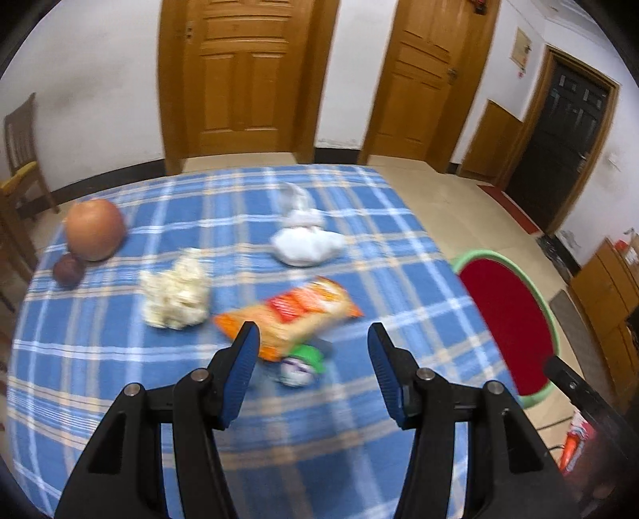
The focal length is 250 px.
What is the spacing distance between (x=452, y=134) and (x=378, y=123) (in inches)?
32.21

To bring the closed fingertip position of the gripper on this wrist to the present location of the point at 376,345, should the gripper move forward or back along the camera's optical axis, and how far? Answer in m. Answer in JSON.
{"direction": "back", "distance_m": 0.028}

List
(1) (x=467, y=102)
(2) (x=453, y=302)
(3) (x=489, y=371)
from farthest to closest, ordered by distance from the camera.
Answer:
(1) (x=467, y=102) → (2) (x=453, y=302) → (3) (x=489, y=371)

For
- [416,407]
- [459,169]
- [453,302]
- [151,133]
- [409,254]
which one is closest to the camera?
[416,407]

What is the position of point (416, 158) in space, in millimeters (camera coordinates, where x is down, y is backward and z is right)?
(-998, -2030, 944)

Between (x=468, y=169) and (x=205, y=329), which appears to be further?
(x=468, y=169)

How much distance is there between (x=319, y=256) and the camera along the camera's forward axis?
0.226 meters

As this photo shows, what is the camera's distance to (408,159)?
79.41 inches

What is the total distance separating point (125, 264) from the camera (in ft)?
0.654

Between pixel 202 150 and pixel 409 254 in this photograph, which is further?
pixel 202 150

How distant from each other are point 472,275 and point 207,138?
1.709 m

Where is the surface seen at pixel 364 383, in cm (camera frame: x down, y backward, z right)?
(9.0, -16.7, 3.6)

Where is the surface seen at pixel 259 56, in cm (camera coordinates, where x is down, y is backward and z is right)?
(-128.6, -108.1, -35.4)

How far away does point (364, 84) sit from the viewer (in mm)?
1222

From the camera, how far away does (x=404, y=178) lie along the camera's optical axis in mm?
1698

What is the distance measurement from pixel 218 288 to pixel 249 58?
159.3cm

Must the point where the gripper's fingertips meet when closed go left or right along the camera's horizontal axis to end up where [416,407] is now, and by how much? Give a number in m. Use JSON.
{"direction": "right", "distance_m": 0.032}

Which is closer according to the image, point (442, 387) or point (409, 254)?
point (442, 387)

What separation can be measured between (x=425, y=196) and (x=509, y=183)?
163.6cm

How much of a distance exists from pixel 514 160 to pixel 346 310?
3003 mm

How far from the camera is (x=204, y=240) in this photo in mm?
237

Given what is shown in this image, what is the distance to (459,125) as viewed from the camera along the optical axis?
1.602 m

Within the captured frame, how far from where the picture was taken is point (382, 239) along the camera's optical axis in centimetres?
27.7

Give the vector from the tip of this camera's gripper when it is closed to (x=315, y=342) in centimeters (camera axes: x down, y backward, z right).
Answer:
(2.1, -4.0, 0.0)

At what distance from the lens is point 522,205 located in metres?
1.956

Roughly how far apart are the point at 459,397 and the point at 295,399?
11.9cm

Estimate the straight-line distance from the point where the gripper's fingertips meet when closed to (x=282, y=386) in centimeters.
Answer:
6.3
